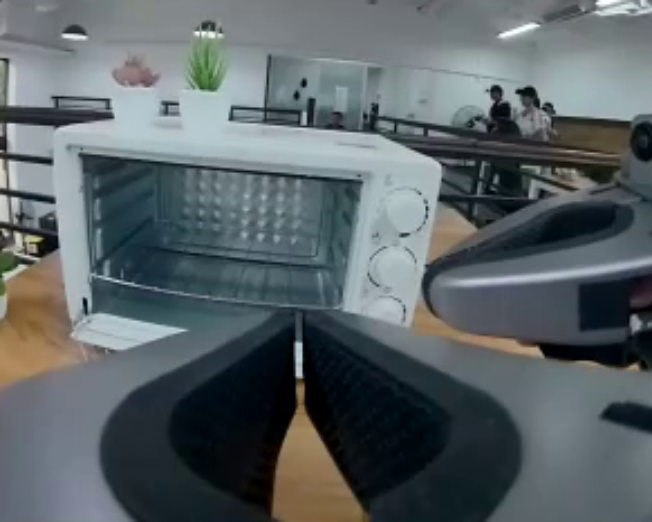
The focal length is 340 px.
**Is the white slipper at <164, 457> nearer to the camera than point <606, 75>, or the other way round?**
There isn't a white slipper in this view.

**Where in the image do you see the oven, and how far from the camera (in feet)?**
<240, 220>, 2.0 ft

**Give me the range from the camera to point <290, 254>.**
About 2.0 ft.

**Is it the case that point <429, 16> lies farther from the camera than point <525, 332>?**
Yes.

